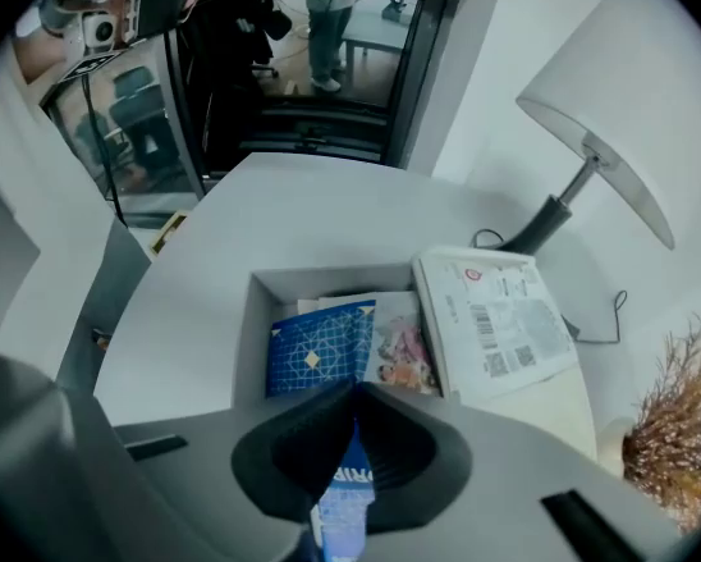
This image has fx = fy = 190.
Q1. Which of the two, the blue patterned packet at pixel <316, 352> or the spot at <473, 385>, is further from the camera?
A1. Comparing the blue patterned packet at pixel <316, 352> with the spot at <473, 385>, the object at greater depth is the blue patterned packet at pixel <316, 352>.

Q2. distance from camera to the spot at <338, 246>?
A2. The spot at <338, 246> lies at roughly 23.5 cm from the camera.

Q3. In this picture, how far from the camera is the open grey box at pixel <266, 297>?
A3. From the viewpoint of this photo, the open grey box at pixel <266, 297> is 15.1 cm away.

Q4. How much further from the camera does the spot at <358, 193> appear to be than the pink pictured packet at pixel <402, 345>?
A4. The distance from the camera to the spot at <358, 193> exceeds that to the pink pictured packet at pixel <402, 345> by 18.1 cm.

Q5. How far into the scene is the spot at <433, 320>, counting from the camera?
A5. In camera coordinates, the spot at <433, 320> has a depth of 11.4 cm.

